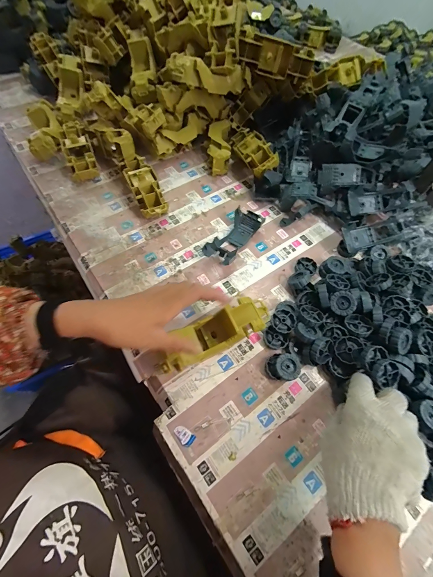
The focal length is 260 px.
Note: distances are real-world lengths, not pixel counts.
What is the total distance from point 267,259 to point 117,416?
0.389m

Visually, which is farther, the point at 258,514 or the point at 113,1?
the point at 113,1

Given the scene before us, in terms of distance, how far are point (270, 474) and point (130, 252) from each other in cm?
42.1

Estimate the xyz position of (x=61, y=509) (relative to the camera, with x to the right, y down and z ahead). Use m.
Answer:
(-0.142, 0.202, 0.237)

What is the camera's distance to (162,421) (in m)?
0.364

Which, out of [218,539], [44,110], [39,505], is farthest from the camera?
[44,110]

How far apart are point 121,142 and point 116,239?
0.666 feet

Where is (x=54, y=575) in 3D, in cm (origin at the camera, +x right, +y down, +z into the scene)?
(-13.4, 23.7, 21.5)

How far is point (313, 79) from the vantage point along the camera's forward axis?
56.2 cm

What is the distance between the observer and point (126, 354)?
0.412 m

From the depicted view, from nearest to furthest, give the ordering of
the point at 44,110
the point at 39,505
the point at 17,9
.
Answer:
the point at 39,505 < the point at 44,110 < the point at 17,9

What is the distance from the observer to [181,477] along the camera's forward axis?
346 millimetres

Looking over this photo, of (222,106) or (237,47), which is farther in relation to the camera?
(222,106)

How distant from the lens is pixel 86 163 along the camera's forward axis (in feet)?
1.799

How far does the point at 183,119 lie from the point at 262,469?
70.5 centimetres

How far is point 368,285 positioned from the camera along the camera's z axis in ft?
1.459

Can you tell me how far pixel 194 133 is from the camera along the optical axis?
1.949ft

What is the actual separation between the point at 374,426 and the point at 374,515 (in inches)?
3.05

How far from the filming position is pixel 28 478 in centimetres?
23.6

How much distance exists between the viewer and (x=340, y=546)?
0.238 meters

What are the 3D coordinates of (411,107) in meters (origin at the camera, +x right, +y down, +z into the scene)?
(0.414, -0.384, 0.550)

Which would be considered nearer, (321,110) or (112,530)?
(112,530)

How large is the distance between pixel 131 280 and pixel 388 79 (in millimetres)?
675
